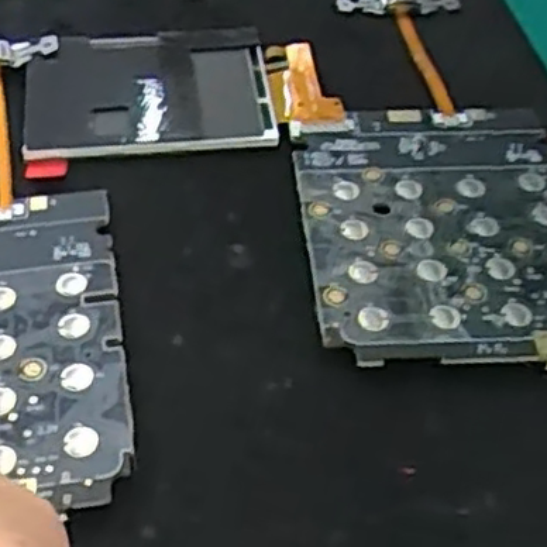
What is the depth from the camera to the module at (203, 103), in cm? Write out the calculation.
Edge pixels: (21, 126), (342, 103)
Real size parallel to the image plane ≈ 8.1 cm
Size in the image = √((342 - 21)² + (126 - 103)²) = 322 px
Focal length ≈ 920 px
Distance from the camera = focal length · real size / size in the image = 920 · 8.1 / 322 = 23.1 cm
